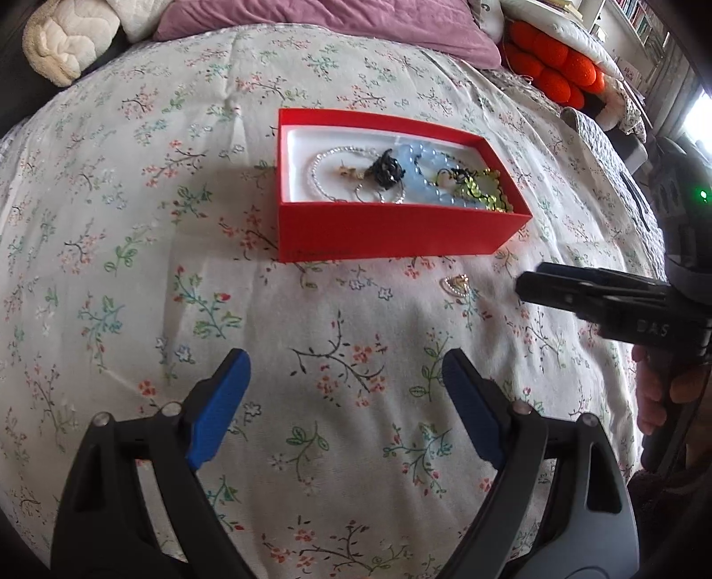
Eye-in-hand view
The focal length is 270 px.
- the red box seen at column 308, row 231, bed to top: 2 inches.
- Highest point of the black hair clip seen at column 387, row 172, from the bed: 2 inches.
